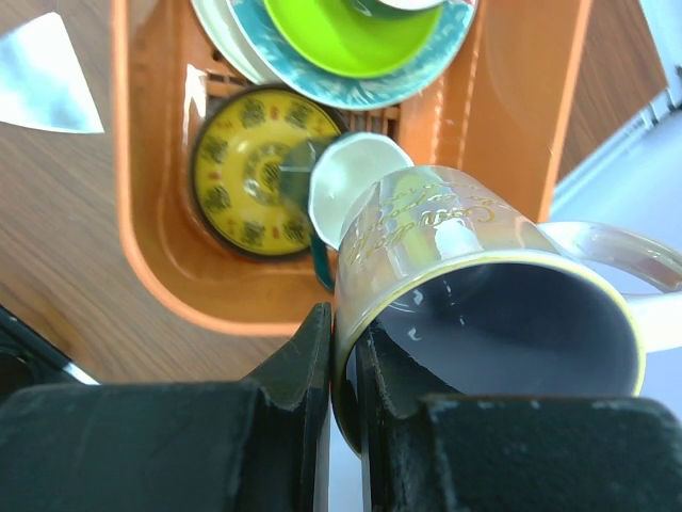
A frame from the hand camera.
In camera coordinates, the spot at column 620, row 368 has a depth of 12.7 cm.
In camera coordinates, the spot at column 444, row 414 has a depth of 3.3 cm.
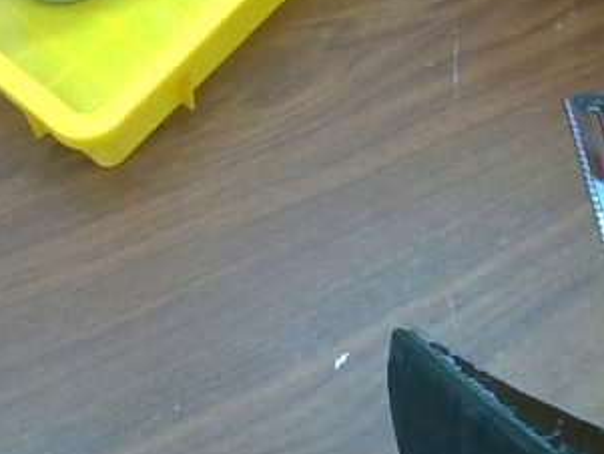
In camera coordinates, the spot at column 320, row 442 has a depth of 33.0 cm.
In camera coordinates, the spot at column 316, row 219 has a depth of 36.6 cm.
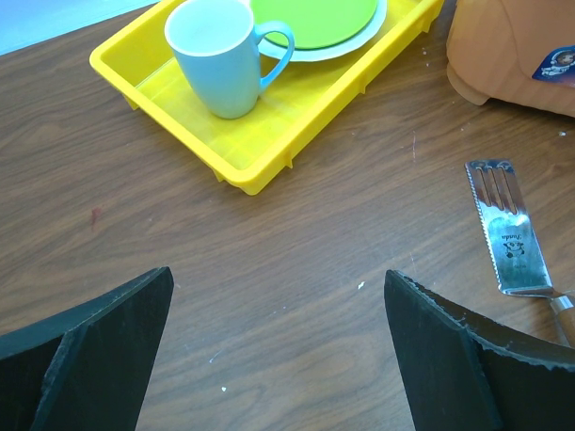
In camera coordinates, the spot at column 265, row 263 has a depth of 35.3 cm.
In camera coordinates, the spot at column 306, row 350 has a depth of 31.8 cm.
